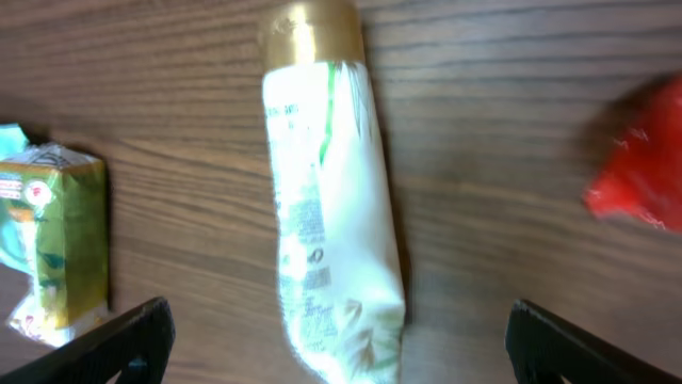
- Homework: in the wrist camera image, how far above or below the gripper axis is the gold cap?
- Up: 7cm.
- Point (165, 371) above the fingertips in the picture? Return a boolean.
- False.
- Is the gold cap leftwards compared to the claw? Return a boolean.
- True
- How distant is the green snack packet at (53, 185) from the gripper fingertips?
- Approximately 21cm.
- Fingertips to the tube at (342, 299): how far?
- Approximately 6cm.
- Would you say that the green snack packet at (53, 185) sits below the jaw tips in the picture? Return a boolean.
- False.
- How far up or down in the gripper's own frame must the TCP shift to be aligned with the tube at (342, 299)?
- Down: 4cm.
